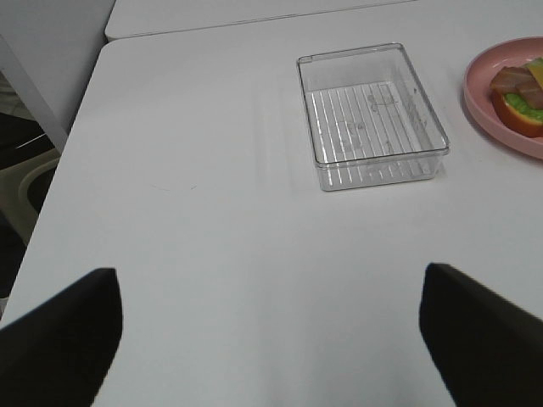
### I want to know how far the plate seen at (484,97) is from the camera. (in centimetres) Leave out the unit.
51.0

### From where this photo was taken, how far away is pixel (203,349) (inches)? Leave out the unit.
14.0

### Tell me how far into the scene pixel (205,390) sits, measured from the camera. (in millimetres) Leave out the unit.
334

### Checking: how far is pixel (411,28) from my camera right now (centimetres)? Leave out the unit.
63.1

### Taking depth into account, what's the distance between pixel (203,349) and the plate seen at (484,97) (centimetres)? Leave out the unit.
42.7

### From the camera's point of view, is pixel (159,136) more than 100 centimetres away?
No.

